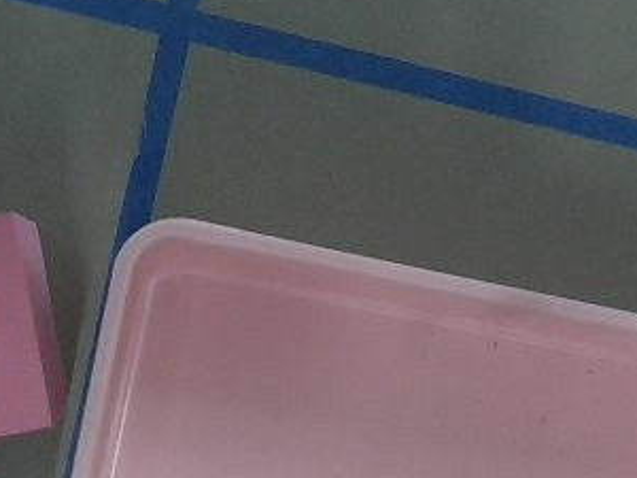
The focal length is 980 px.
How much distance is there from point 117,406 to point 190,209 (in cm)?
7.0

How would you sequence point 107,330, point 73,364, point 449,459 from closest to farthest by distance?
point 107,330, point 73,364, point 449,459

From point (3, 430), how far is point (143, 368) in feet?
0.227

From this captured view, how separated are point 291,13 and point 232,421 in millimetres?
137

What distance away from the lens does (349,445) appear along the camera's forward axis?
333 mm

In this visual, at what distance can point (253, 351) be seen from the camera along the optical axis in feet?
1.074

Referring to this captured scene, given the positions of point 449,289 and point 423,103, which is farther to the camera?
point 423,103

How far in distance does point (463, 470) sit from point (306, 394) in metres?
0.061

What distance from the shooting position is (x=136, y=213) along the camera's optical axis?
1.056 feet

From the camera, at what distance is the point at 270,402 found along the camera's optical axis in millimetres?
328

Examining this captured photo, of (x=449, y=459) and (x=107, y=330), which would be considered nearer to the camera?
(x=107, y=330)

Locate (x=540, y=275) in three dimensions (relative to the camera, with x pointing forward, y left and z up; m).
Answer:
(0.347, -0.076, -0.013)

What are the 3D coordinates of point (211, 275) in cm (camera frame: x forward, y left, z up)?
(32.4, 3.5, -1.2)

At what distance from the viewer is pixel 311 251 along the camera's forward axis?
230 millimetres

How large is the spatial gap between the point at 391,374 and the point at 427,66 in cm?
10.4

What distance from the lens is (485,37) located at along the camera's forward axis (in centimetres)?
34.5

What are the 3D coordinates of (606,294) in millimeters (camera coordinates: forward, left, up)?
(353, -99, -20)

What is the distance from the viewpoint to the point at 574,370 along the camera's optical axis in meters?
0.348

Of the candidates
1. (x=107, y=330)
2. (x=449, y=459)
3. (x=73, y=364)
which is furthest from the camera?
(x=449, y=459)

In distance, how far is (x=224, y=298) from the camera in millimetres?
326

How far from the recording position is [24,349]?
260mm

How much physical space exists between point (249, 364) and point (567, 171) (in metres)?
0.127

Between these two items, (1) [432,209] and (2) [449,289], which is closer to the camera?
(2) [449,289]
